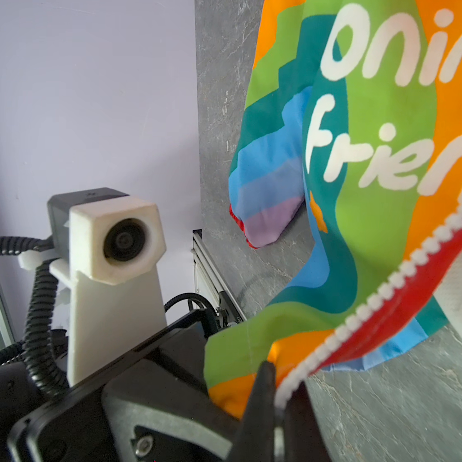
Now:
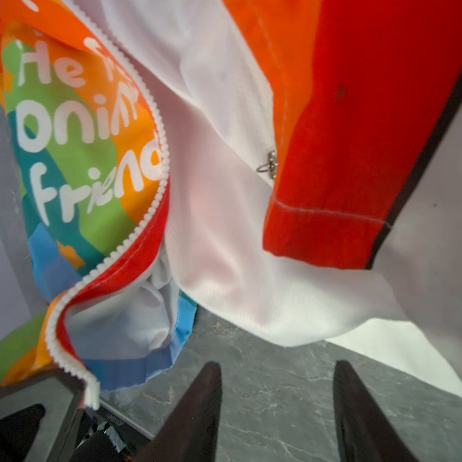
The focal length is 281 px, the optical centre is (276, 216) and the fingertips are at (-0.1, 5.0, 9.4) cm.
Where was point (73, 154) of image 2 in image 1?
[374, 95]
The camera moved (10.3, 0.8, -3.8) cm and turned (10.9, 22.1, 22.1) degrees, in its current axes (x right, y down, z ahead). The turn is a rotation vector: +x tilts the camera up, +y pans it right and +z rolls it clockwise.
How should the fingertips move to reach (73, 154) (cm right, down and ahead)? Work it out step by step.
In image 1: (374, 95)
Lens distortion: small
Corrected for the turn = (374, 95) rotated by (-10.9, -22.1, -22.1) degrees = (224, 151)
Parallax in x = 224 - 73 = 151 px
Pixels from centre = 224 - 276 = -52 px
Depth = (focal length · move right - pixels from centre · move ahead) / parallax = (281 · 10.3 - (-52) · (-3.8)) / 151 = (2894.3 - 197.6) / 151 = 2696.7 / 151 = 17.9 cm
Right of the camera ≈ -13.1 cm
Down from the camera ≈ -3.7 cm
From the fingertips = (right, down, depth) - fingertips = (-13.1, -3.7, 17.9) - (-0.1, 5.0, 9.4) = (-13.0, -8.7, 8.5) cm
Would the fingertips close on that exact spot? no
